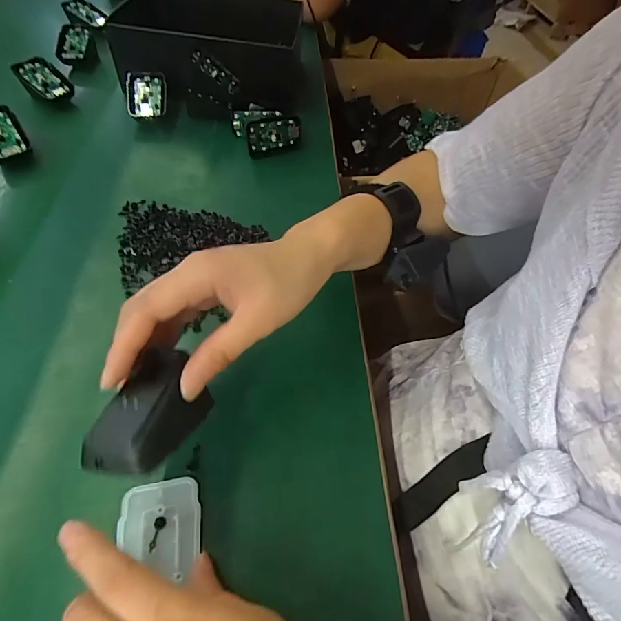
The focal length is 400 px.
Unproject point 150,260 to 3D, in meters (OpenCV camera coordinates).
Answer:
(-0.145, -0.047, 0.362)

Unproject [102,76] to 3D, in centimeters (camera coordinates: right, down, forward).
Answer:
(-30.9, -34.9, 57.3)

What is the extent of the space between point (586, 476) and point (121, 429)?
8.76 inches

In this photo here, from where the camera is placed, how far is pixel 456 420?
30.4cm

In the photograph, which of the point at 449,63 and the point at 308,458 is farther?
the point at 449,63

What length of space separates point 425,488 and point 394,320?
1.325 ft

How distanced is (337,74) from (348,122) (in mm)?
99

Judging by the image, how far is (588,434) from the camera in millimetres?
188

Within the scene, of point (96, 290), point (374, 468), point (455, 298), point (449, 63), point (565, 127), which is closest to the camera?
point (565, 127)

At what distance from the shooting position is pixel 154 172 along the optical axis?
436mm

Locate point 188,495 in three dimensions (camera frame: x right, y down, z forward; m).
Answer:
(-0.077, 0.115, 0.264)

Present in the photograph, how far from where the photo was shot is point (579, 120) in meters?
0.214

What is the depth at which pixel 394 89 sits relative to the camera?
83.9cm

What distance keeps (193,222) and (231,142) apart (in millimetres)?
154

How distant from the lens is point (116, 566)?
192 mm

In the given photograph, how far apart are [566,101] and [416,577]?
1.102 ft

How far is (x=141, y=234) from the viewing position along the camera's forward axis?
0.380 meters

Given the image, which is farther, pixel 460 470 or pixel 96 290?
pixel 96 290

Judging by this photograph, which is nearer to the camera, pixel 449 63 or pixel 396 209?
pixel 396 209

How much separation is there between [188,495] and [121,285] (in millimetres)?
184

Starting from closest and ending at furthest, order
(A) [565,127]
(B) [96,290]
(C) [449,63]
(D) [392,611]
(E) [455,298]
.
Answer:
(A) [565,127] < (D) [392,611] < (B) [96,290] < (E) [455,298] < (C) [449,63]

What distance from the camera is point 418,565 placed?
29.7 cm

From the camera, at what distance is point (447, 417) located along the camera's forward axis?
312 millimetres
